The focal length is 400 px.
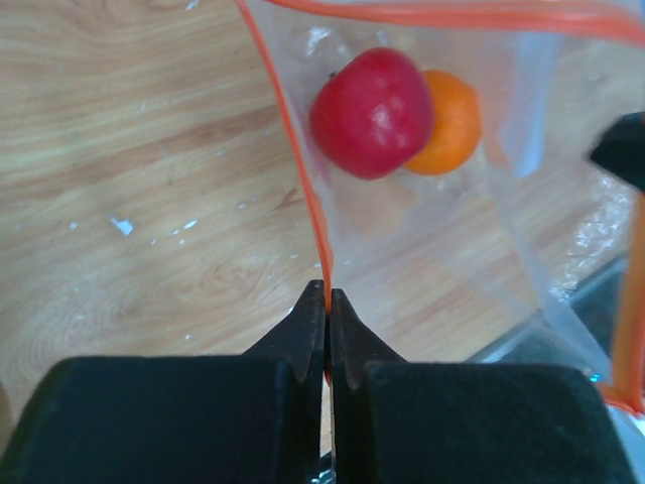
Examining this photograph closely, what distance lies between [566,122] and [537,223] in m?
0.119

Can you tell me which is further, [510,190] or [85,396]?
[510,190]

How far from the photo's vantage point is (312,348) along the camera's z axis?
0.285 feet

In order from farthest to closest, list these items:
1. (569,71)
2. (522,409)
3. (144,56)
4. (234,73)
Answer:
(569,71) → (234,73) → (144,56) → (522,409)

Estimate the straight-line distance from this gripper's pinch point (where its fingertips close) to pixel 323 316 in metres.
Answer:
0.039

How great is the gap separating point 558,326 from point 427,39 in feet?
1.068

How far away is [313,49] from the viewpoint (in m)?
0.306

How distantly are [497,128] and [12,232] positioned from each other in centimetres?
40.1

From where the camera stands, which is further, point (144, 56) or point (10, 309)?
point (144, 56)

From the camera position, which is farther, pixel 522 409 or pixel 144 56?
pixel 144 56

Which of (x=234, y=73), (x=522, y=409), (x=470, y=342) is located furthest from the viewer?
(x=470, y=342)

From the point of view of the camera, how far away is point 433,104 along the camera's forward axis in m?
0.259

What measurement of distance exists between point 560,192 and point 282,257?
32.0 cm

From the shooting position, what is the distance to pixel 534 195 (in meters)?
0.409

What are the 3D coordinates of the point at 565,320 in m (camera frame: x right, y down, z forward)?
(0.260, 0.082, 0.428)

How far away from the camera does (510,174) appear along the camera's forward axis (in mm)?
394

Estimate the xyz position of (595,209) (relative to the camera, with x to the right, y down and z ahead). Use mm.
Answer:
(307, -42, 449)

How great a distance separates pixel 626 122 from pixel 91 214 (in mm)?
277

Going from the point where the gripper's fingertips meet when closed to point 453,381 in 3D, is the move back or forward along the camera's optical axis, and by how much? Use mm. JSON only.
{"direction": "back", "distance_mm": 116}

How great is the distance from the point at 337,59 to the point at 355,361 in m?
0.291

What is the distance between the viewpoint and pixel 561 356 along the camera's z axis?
423mm

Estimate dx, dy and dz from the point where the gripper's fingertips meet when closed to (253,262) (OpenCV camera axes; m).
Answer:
(-0.055, -0.006, 0.143)

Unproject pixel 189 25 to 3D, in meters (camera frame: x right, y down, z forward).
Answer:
(-0.096, -0.152, 0.270)

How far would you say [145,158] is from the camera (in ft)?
0.857

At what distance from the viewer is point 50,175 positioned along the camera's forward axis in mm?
240

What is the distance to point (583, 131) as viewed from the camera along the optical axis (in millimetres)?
437

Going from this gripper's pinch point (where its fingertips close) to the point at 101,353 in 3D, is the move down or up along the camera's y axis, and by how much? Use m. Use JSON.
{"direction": "down", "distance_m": 0.052}
